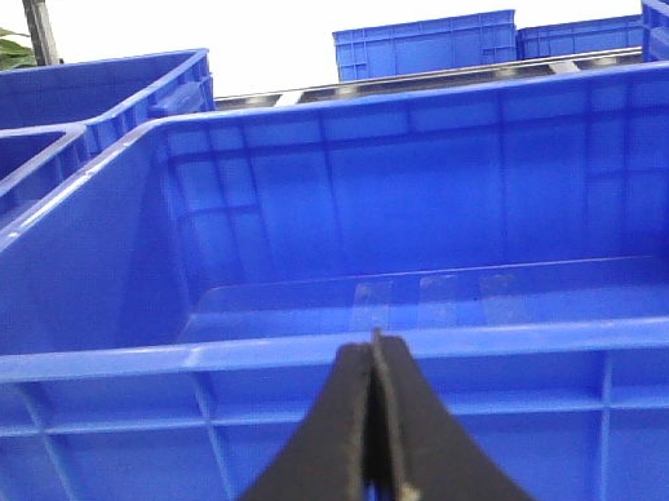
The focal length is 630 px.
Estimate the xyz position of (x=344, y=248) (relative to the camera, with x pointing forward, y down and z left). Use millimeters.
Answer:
(534, -2, -8)

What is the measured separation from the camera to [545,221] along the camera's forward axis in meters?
0.499

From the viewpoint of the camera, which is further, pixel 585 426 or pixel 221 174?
pixel 221 174

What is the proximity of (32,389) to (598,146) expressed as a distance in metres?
0.402

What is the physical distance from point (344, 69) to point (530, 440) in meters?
1.280

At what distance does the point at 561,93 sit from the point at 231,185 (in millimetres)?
267

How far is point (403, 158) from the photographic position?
0.489 m

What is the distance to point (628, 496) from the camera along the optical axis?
23.5 cm

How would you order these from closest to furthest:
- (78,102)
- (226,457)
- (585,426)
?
(585,426) < (226,457) < (78,102)

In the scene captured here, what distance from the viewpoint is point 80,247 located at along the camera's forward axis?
39.6cm

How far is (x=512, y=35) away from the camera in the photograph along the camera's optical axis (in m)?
1.339

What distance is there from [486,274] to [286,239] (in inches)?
6.68

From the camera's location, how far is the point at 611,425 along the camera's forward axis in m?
0.219

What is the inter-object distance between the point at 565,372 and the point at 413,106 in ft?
0.983

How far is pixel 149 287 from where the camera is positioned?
1.560 ft

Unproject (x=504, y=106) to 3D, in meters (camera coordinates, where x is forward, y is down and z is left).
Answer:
(0.460, -0.107, -0.126)

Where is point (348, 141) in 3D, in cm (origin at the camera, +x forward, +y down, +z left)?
(49.0, -8.5, -1.1)

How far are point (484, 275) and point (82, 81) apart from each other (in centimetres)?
60.5

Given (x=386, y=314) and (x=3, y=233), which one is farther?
(x=386, y=314)

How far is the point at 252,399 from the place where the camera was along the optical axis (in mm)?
233

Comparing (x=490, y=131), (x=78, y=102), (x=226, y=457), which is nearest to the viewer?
(x=226, y=457)

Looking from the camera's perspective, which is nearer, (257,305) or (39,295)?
(39,295)

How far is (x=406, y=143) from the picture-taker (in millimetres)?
484
